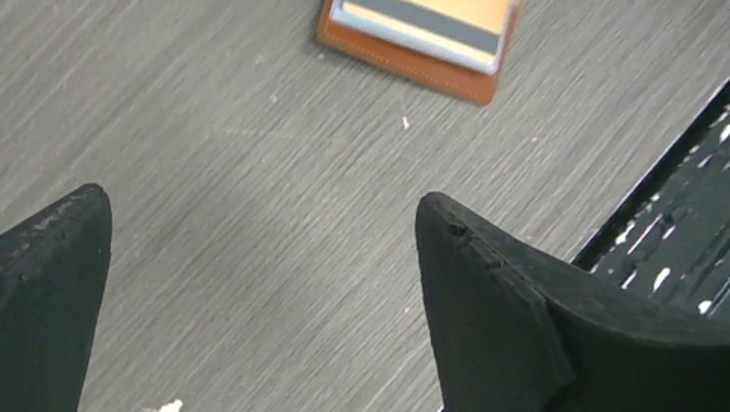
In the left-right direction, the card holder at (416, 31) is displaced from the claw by 7.9cm to the right.
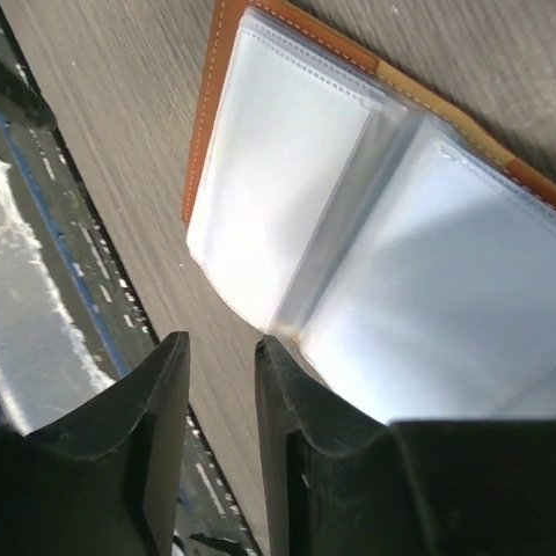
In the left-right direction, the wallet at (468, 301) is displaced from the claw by 6.3cm to the right.
